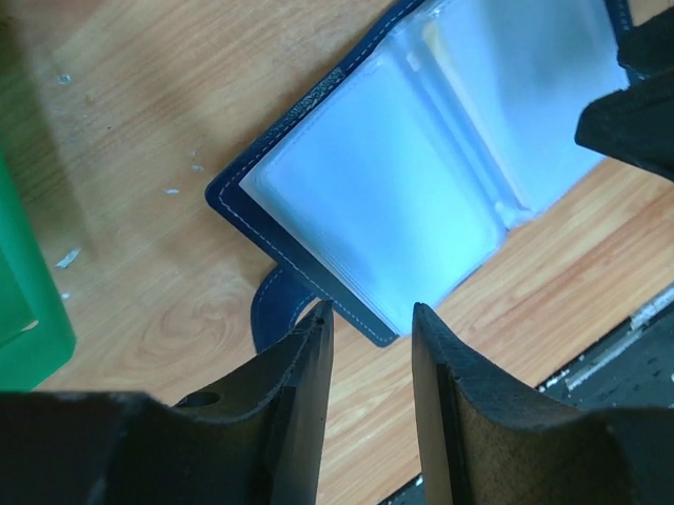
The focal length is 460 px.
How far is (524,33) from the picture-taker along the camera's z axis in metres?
0.15

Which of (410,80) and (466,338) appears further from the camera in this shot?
(466,338)

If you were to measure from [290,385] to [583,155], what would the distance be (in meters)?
0.16

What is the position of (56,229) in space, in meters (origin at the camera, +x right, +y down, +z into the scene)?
(-0.085, -0.007, 0.144)

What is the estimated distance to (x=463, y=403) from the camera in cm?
7.0

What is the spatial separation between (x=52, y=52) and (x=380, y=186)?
0.10 metres

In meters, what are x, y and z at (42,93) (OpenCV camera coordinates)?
(-0.078, -0.043, 0.128)

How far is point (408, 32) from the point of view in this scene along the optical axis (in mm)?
139

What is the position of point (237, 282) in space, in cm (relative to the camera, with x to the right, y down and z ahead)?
(-3.6, 1.1, 17.0)

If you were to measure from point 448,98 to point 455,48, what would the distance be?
1.6 centimetres

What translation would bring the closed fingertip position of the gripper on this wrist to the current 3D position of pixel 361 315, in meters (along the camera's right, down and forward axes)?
(-0.001, 0.007, 0.039)

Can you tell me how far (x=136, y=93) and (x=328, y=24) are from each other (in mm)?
60

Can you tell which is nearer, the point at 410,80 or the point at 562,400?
the point at 410,80

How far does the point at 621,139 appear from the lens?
0.13m

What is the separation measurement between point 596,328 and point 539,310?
5.4cm

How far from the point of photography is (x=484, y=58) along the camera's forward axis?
14.8 centimetres

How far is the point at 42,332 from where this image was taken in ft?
0.40

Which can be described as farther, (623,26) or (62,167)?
(623,26)

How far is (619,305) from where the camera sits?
249 mm

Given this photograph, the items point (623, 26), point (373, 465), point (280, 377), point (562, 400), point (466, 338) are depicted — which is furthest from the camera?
point (562, 400)

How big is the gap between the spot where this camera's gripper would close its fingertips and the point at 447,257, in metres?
0.05

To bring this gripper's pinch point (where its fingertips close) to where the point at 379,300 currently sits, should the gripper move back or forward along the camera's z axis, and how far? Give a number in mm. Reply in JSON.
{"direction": "forward", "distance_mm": 30}

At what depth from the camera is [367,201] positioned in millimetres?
161

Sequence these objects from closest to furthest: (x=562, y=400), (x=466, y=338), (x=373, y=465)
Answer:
(x=466, y=338), (x=373, y=465), (x=562, y=400)

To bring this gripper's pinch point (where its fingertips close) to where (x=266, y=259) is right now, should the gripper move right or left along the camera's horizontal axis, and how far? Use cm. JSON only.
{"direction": "left", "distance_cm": 3.7}

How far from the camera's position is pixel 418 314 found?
0.13 m

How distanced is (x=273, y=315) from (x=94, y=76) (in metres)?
0.10
